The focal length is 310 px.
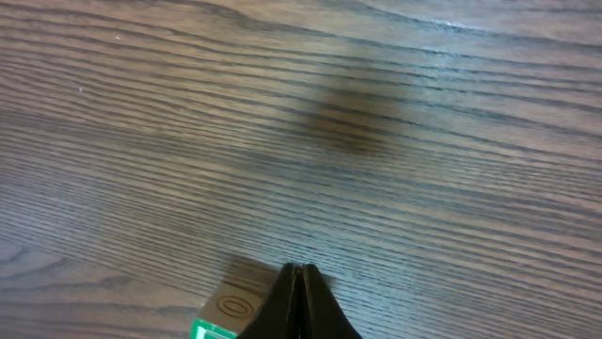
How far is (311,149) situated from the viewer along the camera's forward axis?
146mm

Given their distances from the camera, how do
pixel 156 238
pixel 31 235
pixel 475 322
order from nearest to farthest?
pixel 475 322 < pixel 156 238 < pixel 31 235

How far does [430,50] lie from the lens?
12.7 centimetres

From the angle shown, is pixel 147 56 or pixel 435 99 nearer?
pixel 435 99

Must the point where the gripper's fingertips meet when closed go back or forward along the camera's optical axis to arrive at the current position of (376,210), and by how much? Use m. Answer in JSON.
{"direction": "forward", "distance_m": 0.050}

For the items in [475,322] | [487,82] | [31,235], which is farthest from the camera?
[31,235]

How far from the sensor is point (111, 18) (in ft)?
0.515

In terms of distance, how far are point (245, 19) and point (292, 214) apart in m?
0.096

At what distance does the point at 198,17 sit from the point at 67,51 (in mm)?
83

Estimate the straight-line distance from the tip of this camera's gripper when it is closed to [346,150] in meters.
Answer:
0.068

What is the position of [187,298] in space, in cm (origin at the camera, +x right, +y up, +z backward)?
(-6.6, -7.8, -18.1)

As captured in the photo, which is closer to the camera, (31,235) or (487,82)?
(487,82)

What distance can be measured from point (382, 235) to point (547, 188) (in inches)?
2.80

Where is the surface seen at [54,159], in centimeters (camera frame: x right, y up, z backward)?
(-14.8, 0.5, -18.3)

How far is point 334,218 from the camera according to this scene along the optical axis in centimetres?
15.0

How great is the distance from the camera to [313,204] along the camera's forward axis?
151 mm

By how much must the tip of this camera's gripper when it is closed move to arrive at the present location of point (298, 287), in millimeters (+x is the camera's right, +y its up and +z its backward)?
(0, 1, 7)

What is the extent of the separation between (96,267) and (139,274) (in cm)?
3.2

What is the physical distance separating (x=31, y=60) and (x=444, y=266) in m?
0.248

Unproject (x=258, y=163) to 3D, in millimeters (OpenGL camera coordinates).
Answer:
(-20, 2, -154)

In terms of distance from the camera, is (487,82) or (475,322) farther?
(475,322)

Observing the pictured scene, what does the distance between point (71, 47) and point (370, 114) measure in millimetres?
165

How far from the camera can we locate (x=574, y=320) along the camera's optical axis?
0.440 feet

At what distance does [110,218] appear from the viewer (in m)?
0.182

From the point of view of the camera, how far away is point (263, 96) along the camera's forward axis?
0.146m

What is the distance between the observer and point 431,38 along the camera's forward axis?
126 mm

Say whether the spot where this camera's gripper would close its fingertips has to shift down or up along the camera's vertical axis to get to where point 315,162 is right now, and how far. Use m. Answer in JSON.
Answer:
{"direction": "up", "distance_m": 0.038}
